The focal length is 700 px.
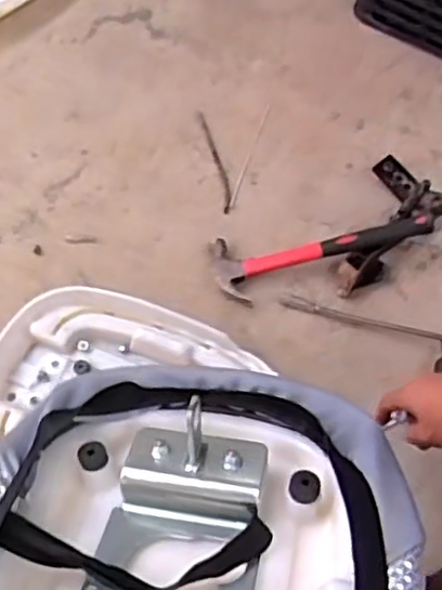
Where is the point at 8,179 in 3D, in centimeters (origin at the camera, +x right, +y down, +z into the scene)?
(-30.5, -16.5, 100.6)

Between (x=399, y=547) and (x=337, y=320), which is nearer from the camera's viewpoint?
(x=399, y=547)

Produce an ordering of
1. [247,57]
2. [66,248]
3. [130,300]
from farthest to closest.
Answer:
[247,57] > [66,248] > [130,300]

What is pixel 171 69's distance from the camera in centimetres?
111.3

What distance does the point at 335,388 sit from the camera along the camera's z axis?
2.826 feet

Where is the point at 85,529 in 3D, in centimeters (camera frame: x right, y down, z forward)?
(-8.9, 15.4, 44.6)

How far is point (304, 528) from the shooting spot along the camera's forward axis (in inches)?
17.23

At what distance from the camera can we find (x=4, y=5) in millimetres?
1129

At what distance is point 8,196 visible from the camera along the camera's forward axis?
98.6 cm

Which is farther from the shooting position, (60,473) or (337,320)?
(337,320)

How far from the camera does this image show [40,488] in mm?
475

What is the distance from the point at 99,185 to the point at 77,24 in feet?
1.091

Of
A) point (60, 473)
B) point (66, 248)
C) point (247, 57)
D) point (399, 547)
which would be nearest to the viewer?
point (399, 547)

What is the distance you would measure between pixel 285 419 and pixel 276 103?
2.264 ft

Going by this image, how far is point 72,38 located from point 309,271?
56.7cm

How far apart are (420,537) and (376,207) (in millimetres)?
646

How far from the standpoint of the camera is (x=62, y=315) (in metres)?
0.860

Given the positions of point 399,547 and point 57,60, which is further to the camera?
point 57,60

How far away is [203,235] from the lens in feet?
3.118

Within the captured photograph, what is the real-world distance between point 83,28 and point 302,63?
0.356 meters

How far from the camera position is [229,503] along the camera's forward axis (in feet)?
1.422

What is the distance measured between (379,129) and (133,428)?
709 mm

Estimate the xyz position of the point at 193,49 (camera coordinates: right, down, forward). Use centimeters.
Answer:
(-4.5, -37.8, 113.0)
